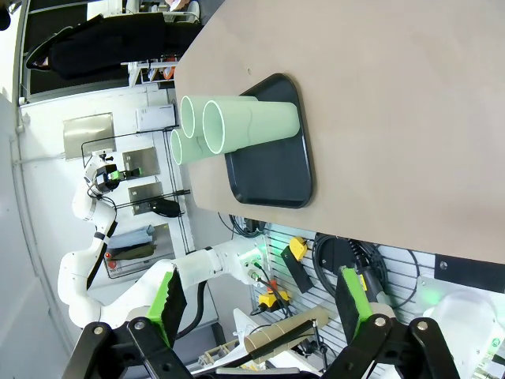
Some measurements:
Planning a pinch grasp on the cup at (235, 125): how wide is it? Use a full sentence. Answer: Side to side, the width of the cup at (235, 125) is about 7.1 centimetres.
